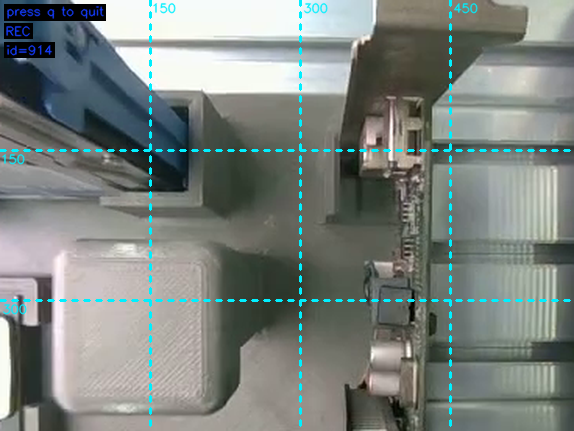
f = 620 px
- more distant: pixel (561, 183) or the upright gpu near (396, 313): pixel (561, 183)
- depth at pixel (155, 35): 25.6 cm
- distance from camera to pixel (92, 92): 13.2 cm
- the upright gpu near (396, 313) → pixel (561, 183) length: 14.3 cm
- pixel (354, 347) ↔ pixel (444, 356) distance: 3.7 cm
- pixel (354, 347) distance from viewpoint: 23.5 cm
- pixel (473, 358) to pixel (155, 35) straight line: 18.0 cm
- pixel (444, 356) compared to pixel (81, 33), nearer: pixel (81, 33)
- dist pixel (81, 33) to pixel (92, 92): 1.2 cm
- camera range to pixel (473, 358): 23.7 cm
